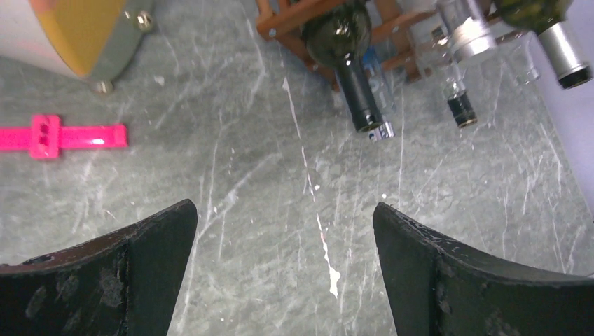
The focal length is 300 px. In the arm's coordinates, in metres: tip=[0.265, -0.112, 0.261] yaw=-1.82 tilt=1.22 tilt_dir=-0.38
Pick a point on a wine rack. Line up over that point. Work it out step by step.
Wine rack: at (277, 24)
Where the gripper would land: (225, 241)
Error right in the image ≈ 0.015 m
Error up in the image ≈ 0.191 m
Image right, in the arm's axes = (cos(yaw), sin(yaw)) = (cos(-1.82), sin(-1.82)) = (-0.247, -0.969)
Image up, in the arm's axes = (-sin(yaw), cos(yaw)) = (0.969, -0.247)
Move = error right × image right + error up × image up = 0.015 × (-0.247, -0.969) + 0.191 × (0.969, -0.247) = (0.181, -0.062) m
New position = tip + move = (0.265, -0.112) + (0.181, -0.062) = (0.446, -0.174) m
Length of the move = √(0.181² + (-0.062)²) = 0.191 m
Already lined up (within 0.02 m)? 0.191 ≥ 0.02, so no
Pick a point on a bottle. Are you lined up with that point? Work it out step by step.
Bottle: at (537, 15)
Where the gripper would land: (225, 241)
Error right in the image ≈ 0.302 m
Error up in the image ≈ 0.243 m
Image right, in the arm's axes = (cos(yaw), sin(yaw)) = (cos(-1.82), sin(-1.82)) = (-0.247, -0.969)
Image up, in the arm's axes = (-sin(yaw), cos(yaw)) = (0.969, -0.247)
Move = error right × image right + error up × image up = 0.302 × (-0.247, -0.969) + 0.243 × (0.969, -0.247) = (0.161, -0.353) m
New position = tip + move = (0.265, -0.112) + (0.161, -0.353) = (0.426, -0.465) m
Length of the move = √(0.161² + (-0.353)²) = 0.388 m
Lined up (within 0.02 m)? 0.388 ≥ 0.02, so no
